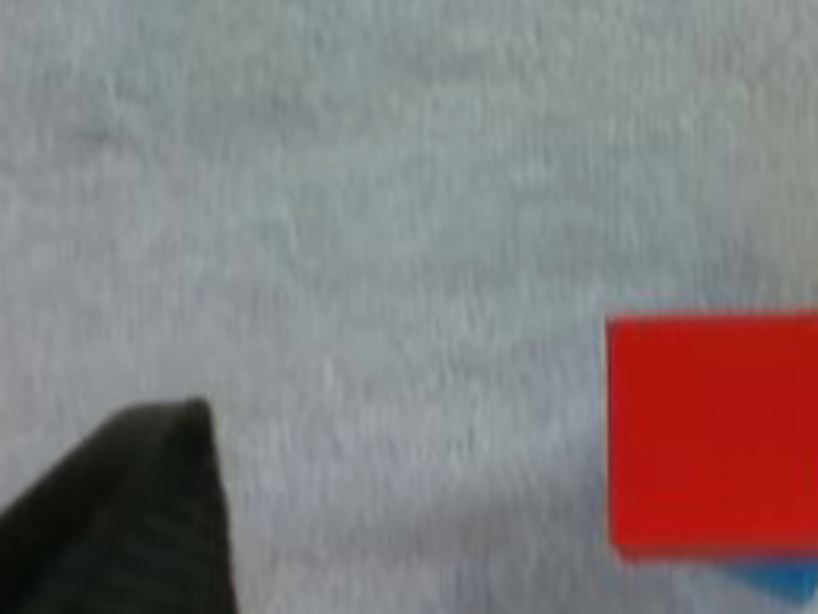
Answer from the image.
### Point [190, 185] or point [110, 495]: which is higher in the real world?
point [110, 495]

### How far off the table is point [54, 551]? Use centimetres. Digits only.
30.2

